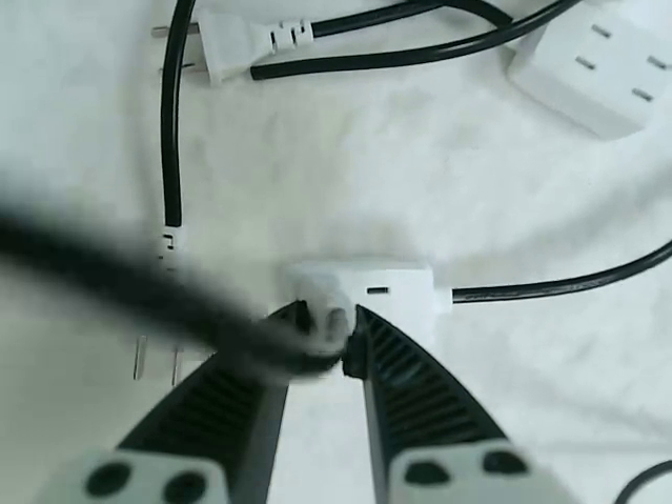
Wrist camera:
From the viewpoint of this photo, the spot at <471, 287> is 17.9 cm away.
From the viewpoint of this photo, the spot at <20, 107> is 16.5 cm away.
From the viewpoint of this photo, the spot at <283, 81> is 17.2 cm away.
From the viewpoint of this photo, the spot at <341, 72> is 17.2 cm away.
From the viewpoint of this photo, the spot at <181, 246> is 16.5 cm away.
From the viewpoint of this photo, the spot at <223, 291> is 17.3 cm away.
